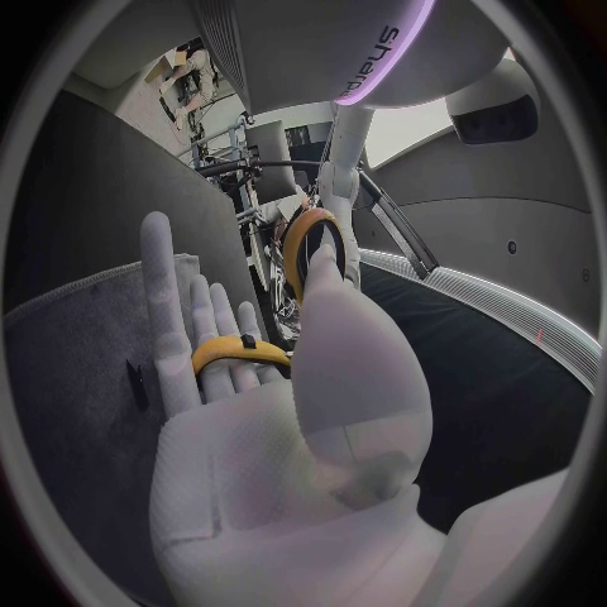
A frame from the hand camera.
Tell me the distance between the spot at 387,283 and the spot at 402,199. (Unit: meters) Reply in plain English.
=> A string stretched from the spot at 387,283 to the spot at 402,199 would measure 0.83 m.
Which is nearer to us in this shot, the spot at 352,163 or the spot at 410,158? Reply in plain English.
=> Of the spot at 352,163 and the spot at 410,158, nearest the camera position is the spot at 352,163.
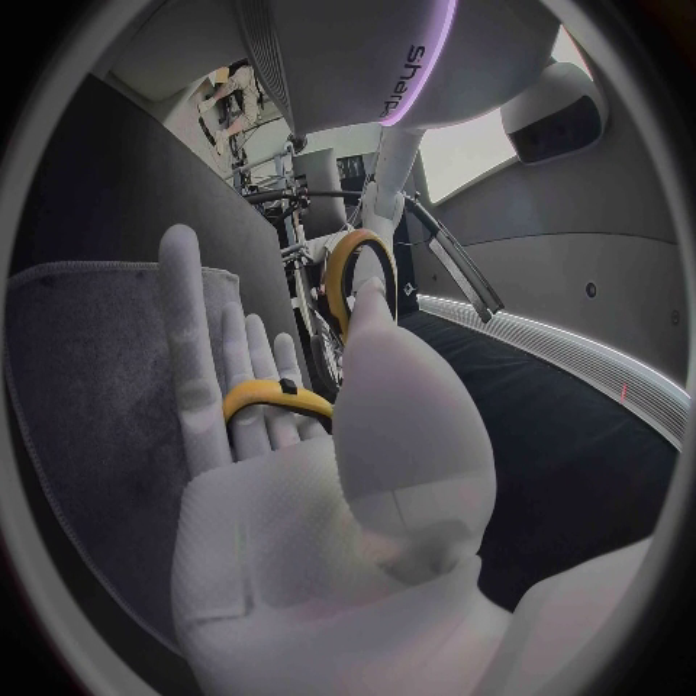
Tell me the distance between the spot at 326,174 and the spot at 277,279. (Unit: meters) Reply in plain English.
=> A string stretched from the spot at 326,174 to the spot at 277,279 would measure 1.15 m.
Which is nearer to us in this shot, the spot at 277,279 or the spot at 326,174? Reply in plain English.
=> Of the spot at 277,279 and the spot at 326,174, nearest the camera position is the spot at 277,279.
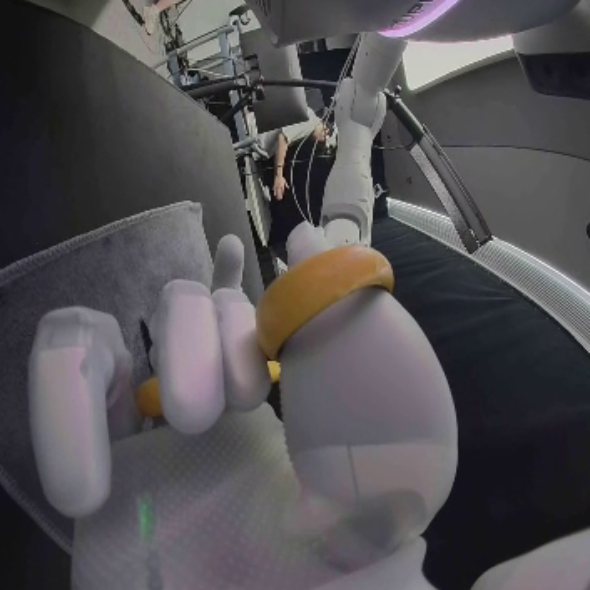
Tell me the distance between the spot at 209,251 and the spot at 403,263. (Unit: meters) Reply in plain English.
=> A string stretched from the spot at 209,251 to the spot at 403,263 would measure 1.84 m.
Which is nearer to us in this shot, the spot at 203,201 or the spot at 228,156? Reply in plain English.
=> Of the spot at 203,201 and the spot at 228,156, nearest the camera position is the spot at 203,201.
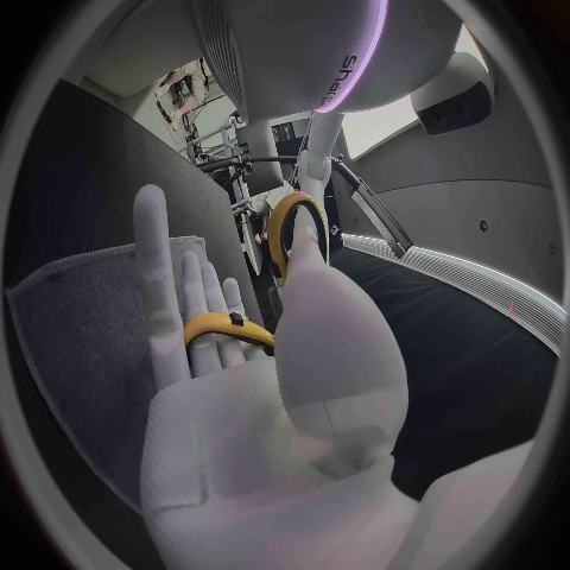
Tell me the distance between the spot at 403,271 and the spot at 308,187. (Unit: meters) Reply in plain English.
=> A string stretched from the spot at 403,271 to the spot at 308,187 would measure 1.66 m.
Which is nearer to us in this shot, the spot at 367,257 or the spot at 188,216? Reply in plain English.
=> Of the spot at 367,257 and the spot at 188,216, nearest the camera position is the spot at 188,216.
